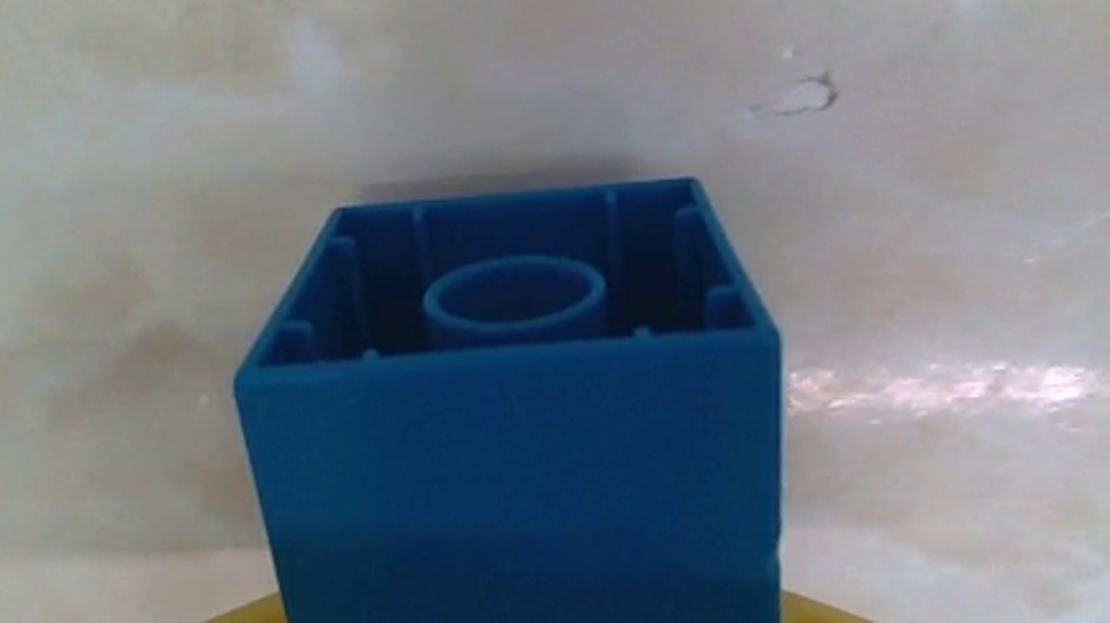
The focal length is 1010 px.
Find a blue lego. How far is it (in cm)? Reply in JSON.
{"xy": [513, 398], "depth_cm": 6.3}
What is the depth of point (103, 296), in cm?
9.5
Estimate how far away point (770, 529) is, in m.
0.067
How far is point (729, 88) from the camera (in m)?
0.091
